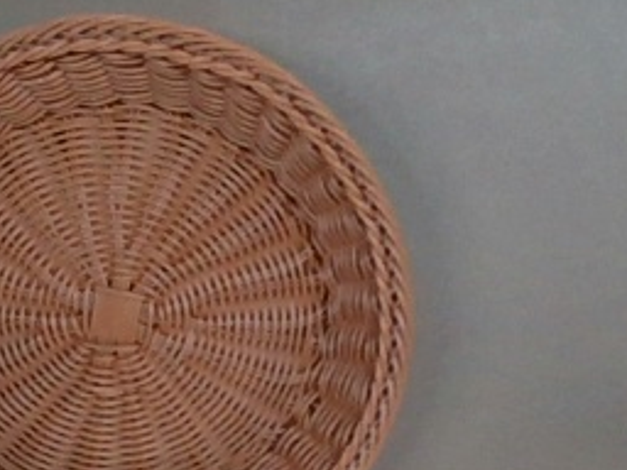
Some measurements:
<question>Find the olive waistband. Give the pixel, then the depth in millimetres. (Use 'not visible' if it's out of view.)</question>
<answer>not visible</answer>
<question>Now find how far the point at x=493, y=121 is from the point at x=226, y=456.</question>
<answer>Approx. 227 mm</answer>
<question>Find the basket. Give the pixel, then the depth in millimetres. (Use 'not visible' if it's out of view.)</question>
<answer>x=113, y=307, 494 mm</answer>
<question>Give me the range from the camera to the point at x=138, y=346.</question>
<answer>Approx. 497 mm</answer>
